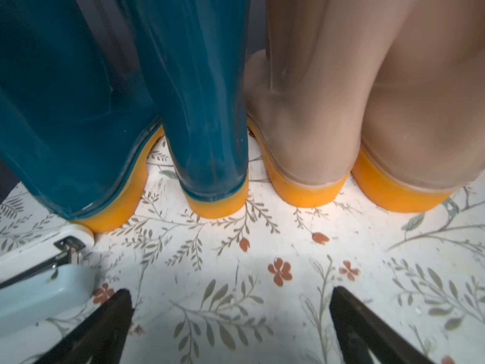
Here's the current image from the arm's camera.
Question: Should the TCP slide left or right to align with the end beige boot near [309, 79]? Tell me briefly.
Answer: Easy: right.

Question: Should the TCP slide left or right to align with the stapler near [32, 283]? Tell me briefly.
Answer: Easy: left.

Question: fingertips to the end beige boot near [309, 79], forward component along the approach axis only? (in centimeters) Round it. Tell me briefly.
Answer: 5cm.

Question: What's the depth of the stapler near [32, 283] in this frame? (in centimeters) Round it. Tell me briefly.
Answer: Estimated at 13cm.

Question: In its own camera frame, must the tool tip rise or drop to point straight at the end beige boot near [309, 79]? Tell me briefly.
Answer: Up, as the camera sees it.

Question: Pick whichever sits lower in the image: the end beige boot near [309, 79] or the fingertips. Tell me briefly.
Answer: In the image, the fingertips appear lower than the end beige boot near [309, 79].

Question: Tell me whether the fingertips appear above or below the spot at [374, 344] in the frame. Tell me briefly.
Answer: The fingertips appear above the spot at [374, 344] in the frame.

